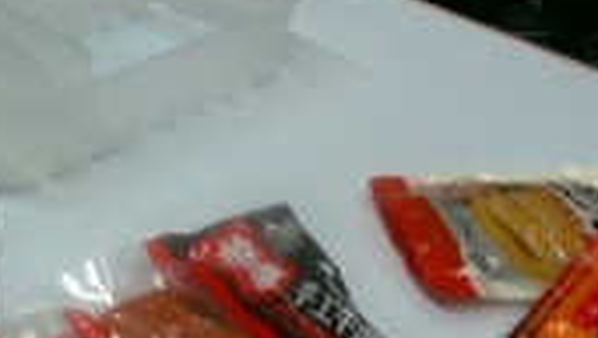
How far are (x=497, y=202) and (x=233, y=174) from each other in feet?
0.430

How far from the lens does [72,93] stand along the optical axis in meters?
0.348

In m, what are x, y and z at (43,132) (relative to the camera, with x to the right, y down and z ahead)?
(-0.119, -0.017, 0.347)

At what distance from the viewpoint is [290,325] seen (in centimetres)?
29.7

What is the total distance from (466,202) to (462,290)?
5.5 centimetres

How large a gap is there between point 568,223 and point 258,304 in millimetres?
161

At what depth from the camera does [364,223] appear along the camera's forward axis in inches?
14.96

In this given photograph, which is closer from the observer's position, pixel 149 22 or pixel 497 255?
pixel 497 255

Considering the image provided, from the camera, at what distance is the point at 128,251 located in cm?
33.3

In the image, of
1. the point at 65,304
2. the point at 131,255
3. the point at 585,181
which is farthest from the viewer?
the point at 585,181

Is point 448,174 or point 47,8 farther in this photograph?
point 47,8

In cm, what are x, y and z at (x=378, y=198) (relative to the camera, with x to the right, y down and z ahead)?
(3.8, 1.5, 38.5)

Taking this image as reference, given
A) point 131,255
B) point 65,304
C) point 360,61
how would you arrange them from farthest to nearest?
point 360,61 → point 131,255 → point 65,304

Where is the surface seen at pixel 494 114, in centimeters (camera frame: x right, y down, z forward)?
(11.9, -3.3, 49.2)

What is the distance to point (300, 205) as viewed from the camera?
1.264 feet

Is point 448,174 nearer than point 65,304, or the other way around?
point 65,304

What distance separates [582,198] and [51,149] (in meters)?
0.265

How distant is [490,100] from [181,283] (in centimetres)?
28.0

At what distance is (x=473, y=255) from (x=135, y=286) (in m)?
0.149

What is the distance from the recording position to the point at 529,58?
0.568 metres

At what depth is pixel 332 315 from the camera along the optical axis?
0.301 m

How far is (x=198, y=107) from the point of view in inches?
17.44

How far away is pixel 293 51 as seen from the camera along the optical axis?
52.9 cm
